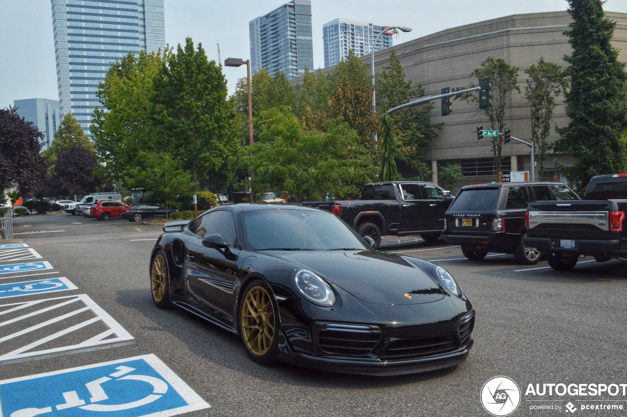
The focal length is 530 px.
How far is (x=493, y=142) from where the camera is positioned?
1997 inches

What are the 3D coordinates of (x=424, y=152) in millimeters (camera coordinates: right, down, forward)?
(12399, -6326, 59357)

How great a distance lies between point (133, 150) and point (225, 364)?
43699 millimetres

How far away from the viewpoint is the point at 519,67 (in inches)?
2069

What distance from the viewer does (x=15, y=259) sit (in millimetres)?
14237

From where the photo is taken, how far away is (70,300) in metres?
7.81

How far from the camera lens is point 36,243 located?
20967 mm

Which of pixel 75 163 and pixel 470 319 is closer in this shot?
pixel 470 319

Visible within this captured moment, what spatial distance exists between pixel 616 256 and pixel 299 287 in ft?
23.1

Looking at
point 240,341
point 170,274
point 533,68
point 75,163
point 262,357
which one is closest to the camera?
point 262,357

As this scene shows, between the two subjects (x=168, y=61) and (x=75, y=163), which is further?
(x=75, y=163)

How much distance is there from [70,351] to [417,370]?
3.26m

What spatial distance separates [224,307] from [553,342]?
324 centimetres

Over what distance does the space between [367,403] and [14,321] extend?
16.3 ft

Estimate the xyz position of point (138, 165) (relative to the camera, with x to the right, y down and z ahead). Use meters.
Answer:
(-14.63, -3.57, 44.17)

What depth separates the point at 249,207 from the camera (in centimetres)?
591

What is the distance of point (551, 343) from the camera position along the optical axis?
5.17 m

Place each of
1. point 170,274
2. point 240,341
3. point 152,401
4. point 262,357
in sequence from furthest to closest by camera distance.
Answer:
point 170,274 > point 240,341 > point 262,357 > point 152,401

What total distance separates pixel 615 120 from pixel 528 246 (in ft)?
111

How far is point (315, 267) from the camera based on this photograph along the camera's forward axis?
15.2 ft

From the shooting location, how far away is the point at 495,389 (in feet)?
12.8

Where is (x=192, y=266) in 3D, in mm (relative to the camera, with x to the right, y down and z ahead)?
(-1372, 656, 6006)

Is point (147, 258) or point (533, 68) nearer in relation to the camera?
point (147, 258)
